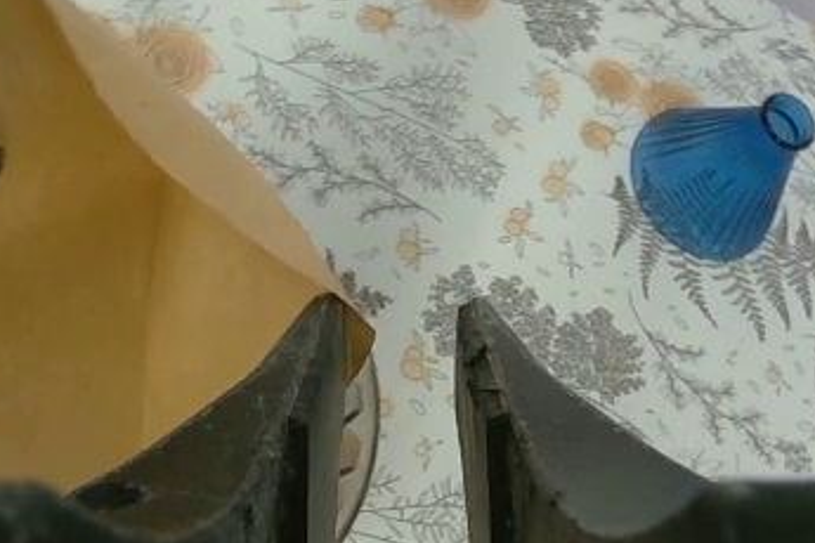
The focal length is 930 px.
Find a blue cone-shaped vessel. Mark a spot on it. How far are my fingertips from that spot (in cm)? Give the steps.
Where the fingertips would meet: at (398, 320), depth ≈ 14.9 cm
Blue cone-shaped vessel: at (712, 180), depth ≈ 49.2 cm
Forward = object depth − fingertip depth = 49.2 − 14.9 = 34.3 cm
Right of the fingertips ≈ 16.2 cm
Down from the fingertips ≈ -3.4 cm
Total distance = √(forward² + right² + down²) = √(34.3² + 16.2² + (-3.4)²) = 38.1 cm
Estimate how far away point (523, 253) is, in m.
0.48
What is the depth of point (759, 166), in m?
0.47
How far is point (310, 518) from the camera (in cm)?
9.8
